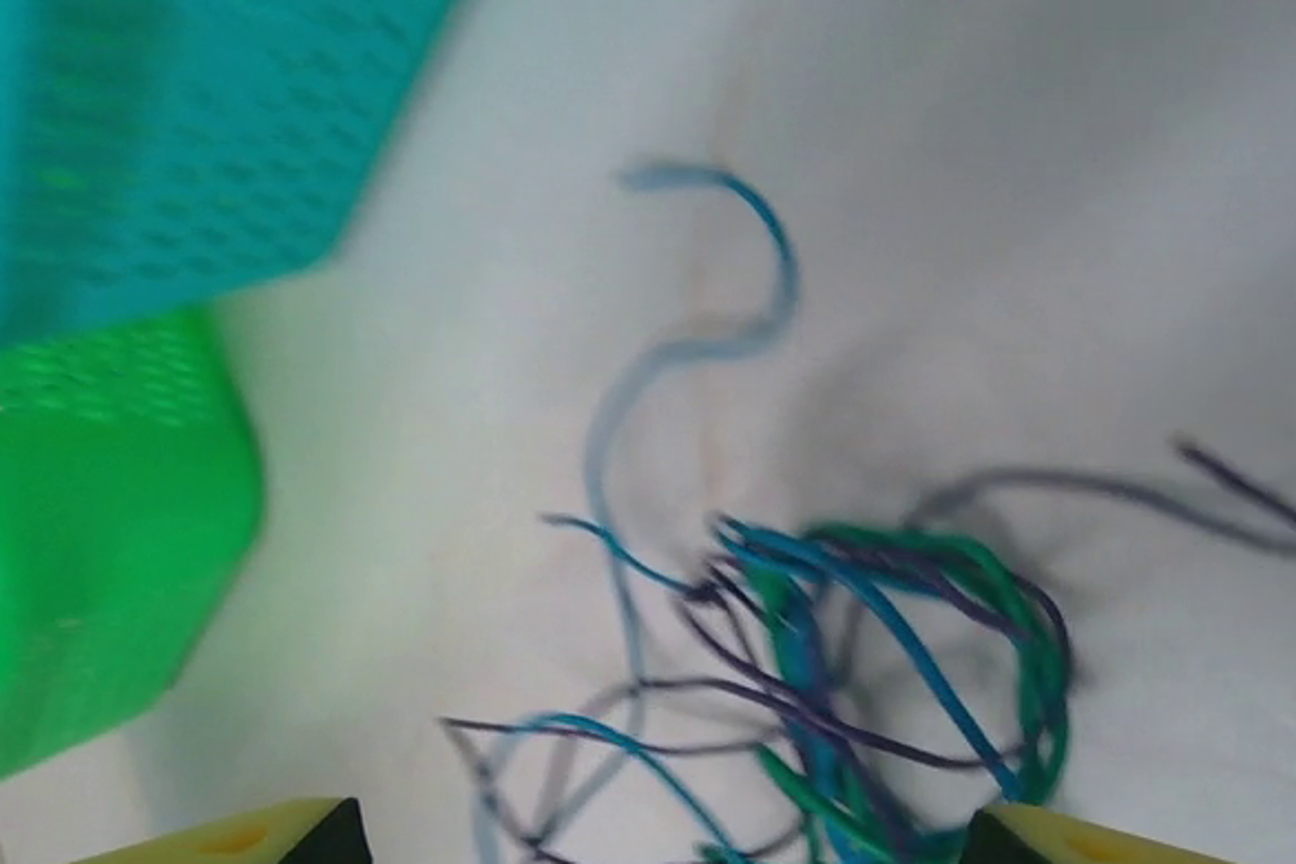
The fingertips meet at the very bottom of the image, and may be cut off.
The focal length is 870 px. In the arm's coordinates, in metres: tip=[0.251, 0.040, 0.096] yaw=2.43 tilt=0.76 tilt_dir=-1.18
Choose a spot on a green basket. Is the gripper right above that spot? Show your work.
Green basket: pixel (105, 473)
Where the gripper would land: (962, 664)
Offset right in the image: about -0.243 m
Offset up in the image: about 0.024 m
Image right, in the arm's axes = (cos(yaw), sin(yaw)) = (cos(2.43), sin(2.43)) = (-0.757, 0.653)
Image up, in the arm's axes = (-sin(yaw), cos(yaw)) = (-0.653, -0.757)
Move = offset right * image right + offset up * image up = -0.243 * (-0.757, 0.653) + 0.024 * (-0.653, -0.757) = (0.168, -0.177) m
New position = tip + move = (0.251, 0.040) + (0.168, -0.177) = (0.419, -0.137) m
Distance to move = sqrt(0.168^2 + (-0.177)^2) = 0.244 m
Lined up (within 0.02 m)? 0.244 >= 0.02, so no
